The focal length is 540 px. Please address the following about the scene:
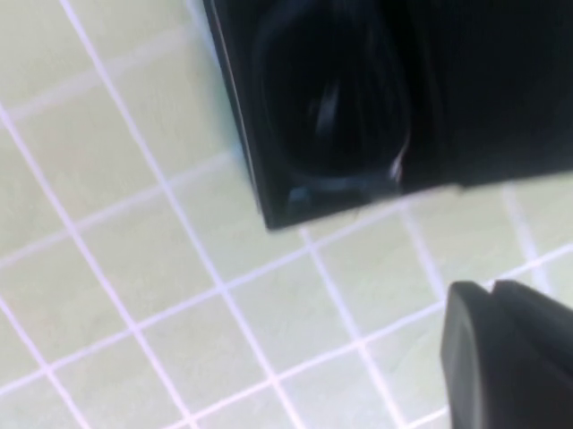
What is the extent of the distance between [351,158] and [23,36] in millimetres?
121

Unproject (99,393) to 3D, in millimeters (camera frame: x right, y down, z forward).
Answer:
(-75, 69, 224)

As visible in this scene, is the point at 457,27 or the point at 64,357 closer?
the point at 457,27

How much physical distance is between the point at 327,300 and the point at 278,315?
20mm

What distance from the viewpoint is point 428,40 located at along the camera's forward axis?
166mm

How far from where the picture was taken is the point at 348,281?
21.8 centimetres

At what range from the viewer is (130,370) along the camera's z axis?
8.74 inches

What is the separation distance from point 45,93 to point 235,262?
0.09 meters

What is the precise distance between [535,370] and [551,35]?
115 mm

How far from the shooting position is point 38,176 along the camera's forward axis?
20.1 cm

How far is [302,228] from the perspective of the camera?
0.21 meters

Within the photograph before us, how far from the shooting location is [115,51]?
19.3 cm

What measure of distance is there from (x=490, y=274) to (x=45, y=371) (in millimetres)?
183

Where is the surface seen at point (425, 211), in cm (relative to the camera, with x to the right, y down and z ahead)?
(5.5, -0.6, 21.3)

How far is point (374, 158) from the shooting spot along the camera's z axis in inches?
6.87

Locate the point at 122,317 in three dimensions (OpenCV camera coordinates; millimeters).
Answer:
(-64, 36, 216)

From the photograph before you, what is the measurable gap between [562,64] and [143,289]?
0.16 metres

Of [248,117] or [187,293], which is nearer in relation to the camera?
[248,117]

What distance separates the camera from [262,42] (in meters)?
0.17

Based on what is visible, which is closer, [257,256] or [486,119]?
[486,119]

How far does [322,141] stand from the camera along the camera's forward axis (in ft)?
0.57
